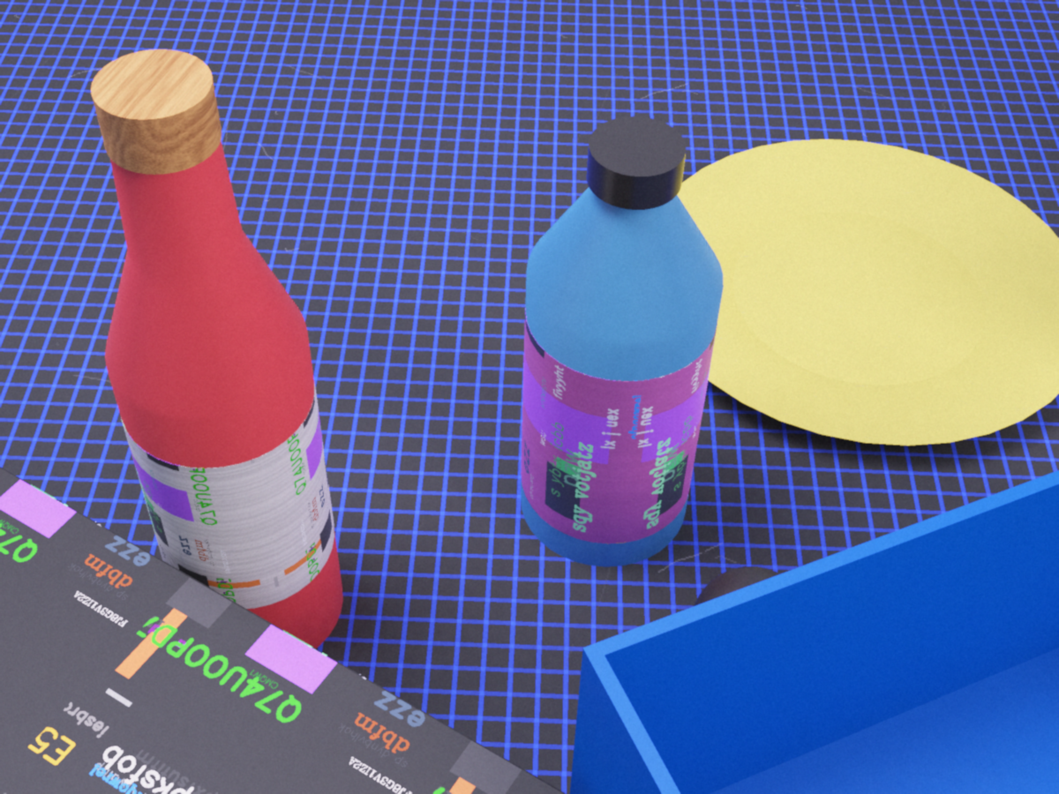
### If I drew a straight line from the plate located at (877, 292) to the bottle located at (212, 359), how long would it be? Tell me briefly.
Best guess: 0.350 meters.

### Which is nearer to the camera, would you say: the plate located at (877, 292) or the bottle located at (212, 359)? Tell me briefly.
The bottle.

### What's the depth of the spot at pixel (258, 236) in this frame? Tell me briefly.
0.661 meters from the camera.

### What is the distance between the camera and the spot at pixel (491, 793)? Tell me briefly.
Close to 0.405 meters.

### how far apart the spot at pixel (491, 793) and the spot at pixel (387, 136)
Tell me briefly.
Around 0.402 meters.

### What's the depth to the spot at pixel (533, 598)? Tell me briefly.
0.527 meters or so.

